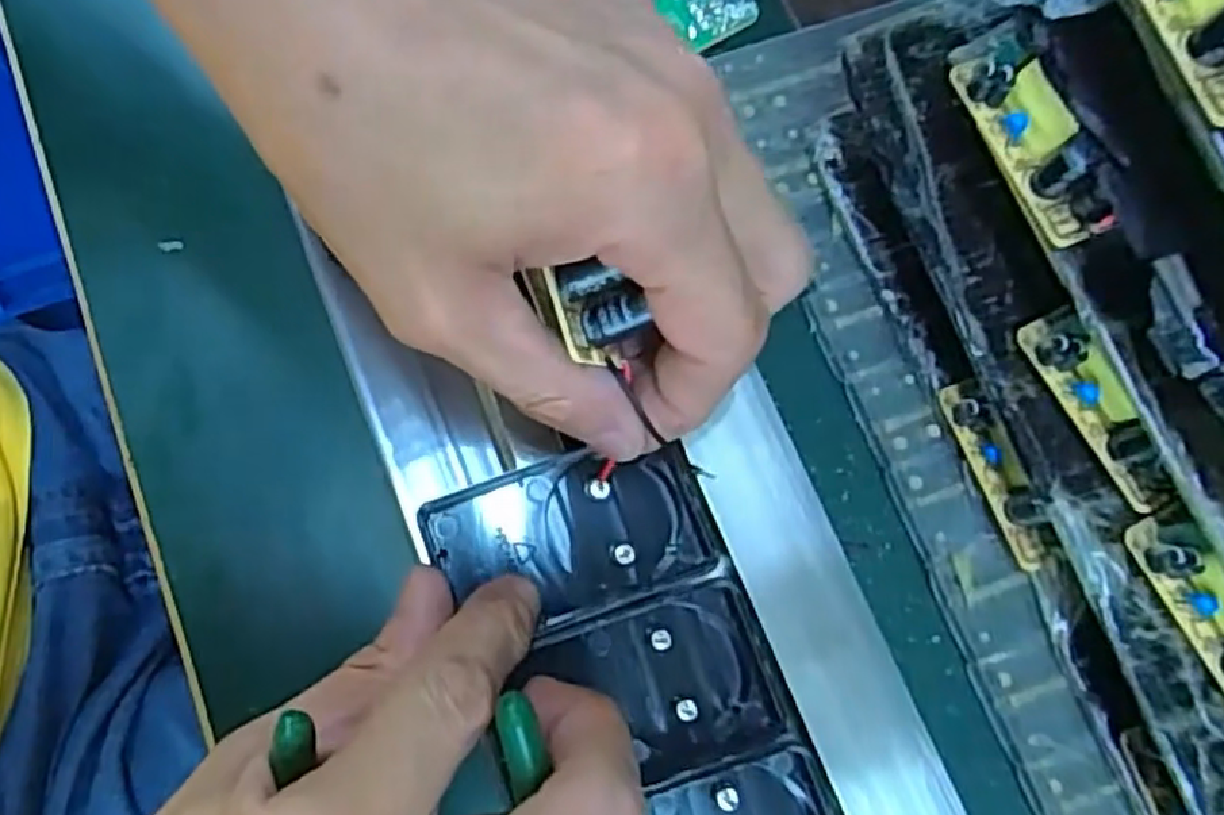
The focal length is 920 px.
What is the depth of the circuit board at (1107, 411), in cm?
27.6
